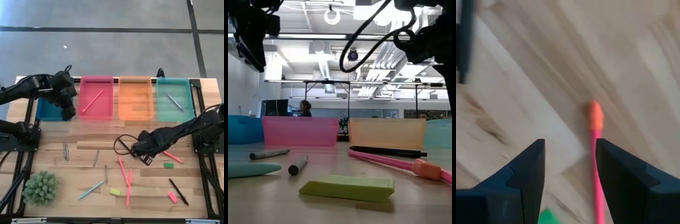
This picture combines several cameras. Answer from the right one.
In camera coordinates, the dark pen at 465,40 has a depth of 14.2 centimeters.
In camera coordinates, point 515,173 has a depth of 6.7 centimeters.
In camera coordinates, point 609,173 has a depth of 8.7 centimeters.
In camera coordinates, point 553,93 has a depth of 16.8 centimeters.
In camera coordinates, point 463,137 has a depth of 16.0 centimeters.
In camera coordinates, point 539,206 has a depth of 8.7 centimeters.
